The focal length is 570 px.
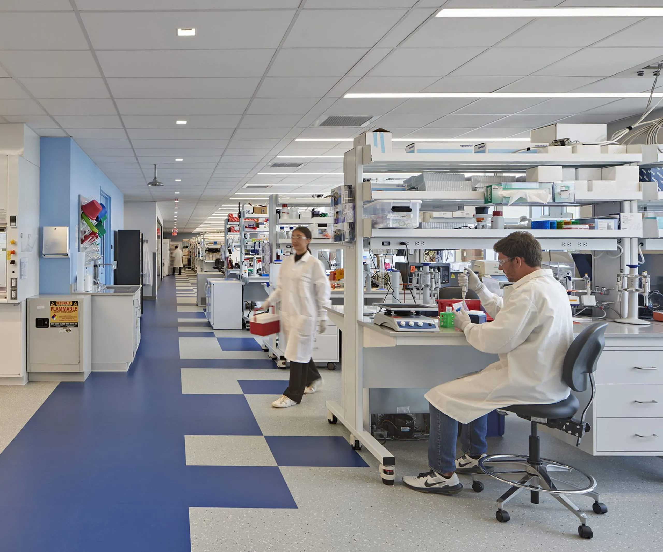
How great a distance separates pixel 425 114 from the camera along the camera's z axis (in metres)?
6.22

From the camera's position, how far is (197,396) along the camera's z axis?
5055mm

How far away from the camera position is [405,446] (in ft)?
12.6

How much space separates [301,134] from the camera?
7.07 meters

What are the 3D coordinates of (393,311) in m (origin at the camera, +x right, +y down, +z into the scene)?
(0.38, 0.22, 3.51)

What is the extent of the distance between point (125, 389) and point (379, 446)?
2932 millimetres

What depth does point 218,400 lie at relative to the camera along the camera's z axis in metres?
4.93

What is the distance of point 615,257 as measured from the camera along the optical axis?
3.82m

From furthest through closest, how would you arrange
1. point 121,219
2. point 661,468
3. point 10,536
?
point 121,219 > point 661,468 > point 10,536

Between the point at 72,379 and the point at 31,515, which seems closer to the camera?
the point at 31,515

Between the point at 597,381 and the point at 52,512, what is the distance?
289 centimetres

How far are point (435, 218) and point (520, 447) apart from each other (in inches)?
65.4

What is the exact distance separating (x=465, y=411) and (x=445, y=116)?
4271mm

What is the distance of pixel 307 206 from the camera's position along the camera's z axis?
25.7ft

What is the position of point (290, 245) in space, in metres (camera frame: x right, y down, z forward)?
(-0.55, -0.41, 7.62)

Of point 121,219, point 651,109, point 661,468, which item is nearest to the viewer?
point 661,468

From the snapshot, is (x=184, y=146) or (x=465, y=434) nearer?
(x=465, y=434)

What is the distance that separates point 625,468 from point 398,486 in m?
1.46

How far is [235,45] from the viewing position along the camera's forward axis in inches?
157

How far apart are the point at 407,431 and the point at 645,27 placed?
319 centimetres

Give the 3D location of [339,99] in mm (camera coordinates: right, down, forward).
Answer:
(77, -1715, 5543)

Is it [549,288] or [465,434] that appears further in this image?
[465,434]

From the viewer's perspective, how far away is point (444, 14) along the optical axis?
3.59 meters
